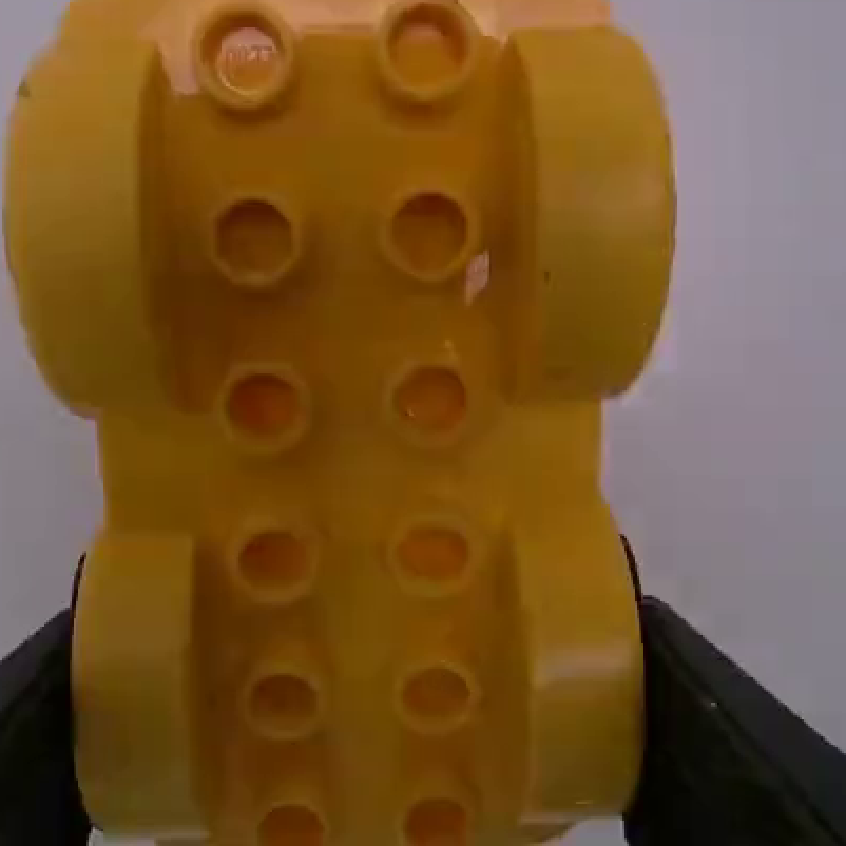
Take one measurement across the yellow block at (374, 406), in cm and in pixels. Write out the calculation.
True size ≈ 5.2 cm
Edge pixels: (70, 406), (600, 406)
Size in the image = 600 − 70 = 530 px
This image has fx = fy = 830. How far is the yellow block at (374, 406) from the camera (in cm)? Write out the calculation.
Depth = focal length × true size / size in the image = 830 × 5.2 / 530 = 8.1 cm
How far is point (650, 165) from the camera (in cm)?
6.9
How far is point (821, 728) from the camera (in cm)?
17.0
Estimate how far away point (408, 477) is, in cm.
8.3
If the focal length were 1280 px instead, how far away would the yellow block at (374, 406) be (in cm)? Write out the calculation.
Depth = focal length × true size / size in the image = 1280 × 5.2 / 530 = 12.6 cm
